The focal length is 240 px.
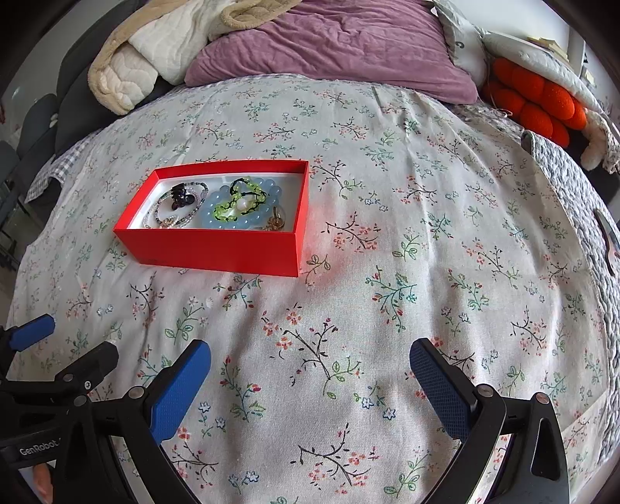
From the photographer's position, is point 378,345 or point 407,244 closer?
point 378,345

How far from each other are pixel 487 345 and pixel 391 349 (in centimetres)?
9.1

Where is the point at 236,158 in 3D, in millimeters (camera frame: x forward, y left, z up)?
(281, 99, 152)

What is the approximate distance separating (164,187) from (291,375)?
0.231 m

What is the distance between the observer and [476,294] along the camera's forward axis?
0.600 ft

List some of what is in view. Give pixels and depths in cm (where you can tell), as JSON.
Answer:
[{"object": "pale blue bead bracelet", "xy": [242, 217]}, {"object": "orange knobbly cushion", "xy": [538, 104]}, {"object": "bed", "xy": [426, 232], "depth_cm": 22.3}, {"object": "cream quilted blanket", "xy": [124, 77]}, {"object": "purple pillow", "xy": [341, 42]}]

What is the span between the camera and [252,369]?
0.161 m

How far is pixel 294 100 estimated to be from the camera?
326 mm

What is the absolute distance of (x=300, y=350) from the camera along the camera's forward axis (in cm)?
16.8

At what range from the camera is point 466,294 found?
0.183 meters

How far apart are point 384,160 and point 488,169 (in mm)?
191

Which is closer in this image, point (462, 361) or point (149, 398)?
point (149, 398)

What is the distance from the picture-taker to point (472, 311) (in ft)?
0.572

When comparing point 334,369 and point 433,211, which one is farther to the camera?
point 433,211

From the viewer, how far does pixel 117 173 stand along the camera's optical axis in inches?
11.51

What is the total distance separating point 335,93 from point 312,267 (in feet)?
1.138

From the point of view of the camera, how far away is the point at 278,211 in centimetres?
19.5

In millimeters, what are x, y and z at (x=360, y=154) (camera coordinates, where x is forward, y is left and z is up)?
(282, -65, 156)
